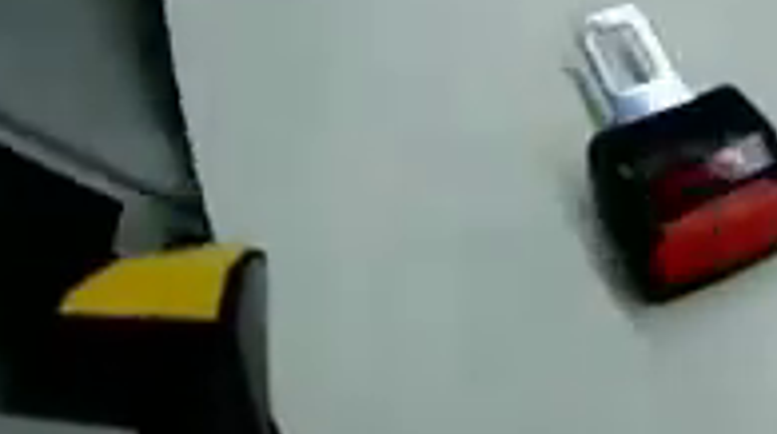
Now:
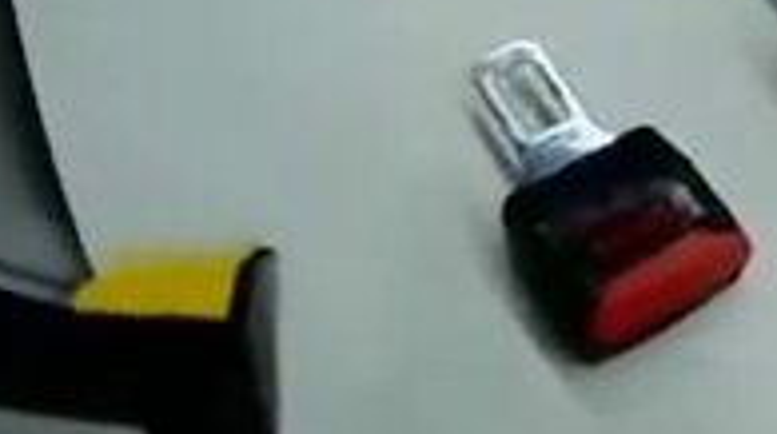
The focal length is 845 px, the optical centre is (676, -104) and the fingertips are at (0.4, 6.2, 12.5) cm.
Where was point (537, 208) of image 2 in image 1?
[620, 152]
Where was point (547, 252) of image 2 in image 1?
[626, 194]
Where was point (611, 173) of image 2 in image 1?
[692, 125]
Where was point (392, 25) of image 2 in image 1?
out of view
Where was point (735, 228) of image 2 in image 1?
out of view
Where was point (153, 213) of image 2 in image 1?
[262, 148]
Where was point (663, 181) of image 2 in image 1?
[740, 136]
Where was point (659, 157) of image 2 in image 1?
[739, 114]
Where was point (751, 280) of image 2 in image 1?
out of view
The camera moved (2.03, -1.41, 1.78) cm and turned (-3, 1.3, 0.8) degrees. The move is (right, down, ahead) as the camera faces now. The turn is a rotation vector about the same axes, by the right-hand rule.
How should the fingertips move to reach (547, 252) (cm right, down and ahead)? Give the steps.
In image 1: (626, 194)
Lens distortion: too large to triangulate
Depth ≈ 18.3 cm
Right of the camera ≈ -3.0 cm
Down from the camera ≈ 8.3 cm
From the fingertips = (right, down, depth) − fingertips = (-3.0, 8.3, 18.3) − (0.4, 6.2, 12.5) = (-3.4, 2.1, 5.8) cm
Would the fingertips close on that exact spot? no
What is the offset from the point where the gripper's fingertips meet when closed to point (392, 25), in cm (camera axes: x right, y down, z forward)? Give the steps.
In image 1: out of view, so can't triangulate
Depth ≈ 24.5 cm
Right of the camera ≈ -8.6 cm
Down from the camera ≈ 3.9 cm
From the fingertips = (right, down, depth) − fingertips = (-8.6, 3.9, 24.5) − (0.4, 6.2, 12.5) = (-9.0, -2.3, 12.0) cm
Would the fingertips close on that exact spot? no
